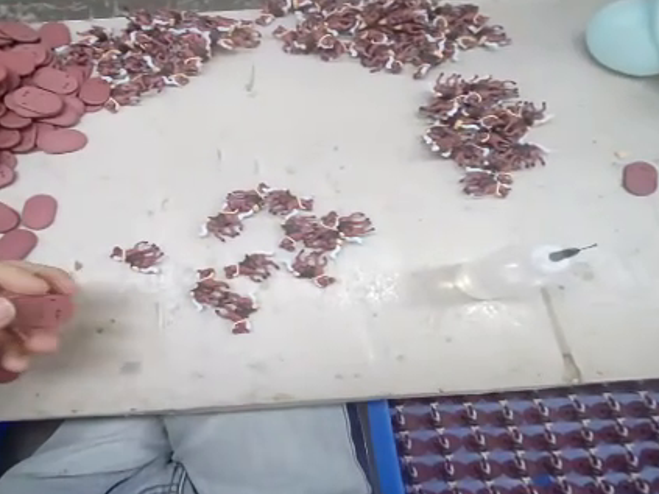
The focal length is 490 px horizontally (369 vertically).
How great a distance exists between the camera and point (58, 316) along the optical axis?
0.233 metres

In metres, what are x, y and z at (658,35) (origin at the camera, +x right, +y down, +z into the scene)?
(0.224, -0.194, 0.360)

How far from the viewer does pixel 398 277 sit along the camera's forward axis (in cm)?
33.5

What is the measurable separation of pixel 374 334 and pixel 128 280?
172 mm

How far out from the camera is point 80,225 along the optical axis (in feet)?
1.089

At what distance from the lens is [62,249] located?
0.328 meters

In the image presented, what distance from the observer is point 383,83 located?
382 millimetres

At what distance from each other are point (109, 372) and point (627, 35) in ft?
1.554

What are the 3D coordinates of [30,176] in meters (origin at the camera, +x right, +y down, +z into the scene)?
(-0.223, -0.070, 0.341)

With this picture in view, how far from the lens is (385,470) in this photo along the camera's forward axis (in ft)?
1.423

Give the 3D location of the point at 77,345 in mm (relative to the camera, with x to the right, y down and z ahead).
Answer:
(-168, 86, 308)

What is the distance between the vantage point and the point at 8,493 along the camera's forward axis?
0.378 metres

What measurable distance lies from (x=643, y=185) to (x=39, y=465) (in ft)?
1.833

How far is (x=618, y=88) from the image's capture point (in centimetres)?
39.4

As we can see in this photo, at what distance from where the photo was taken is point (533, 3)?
416 millimetres

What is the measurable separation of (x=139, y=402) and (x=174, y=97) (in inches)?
11.54
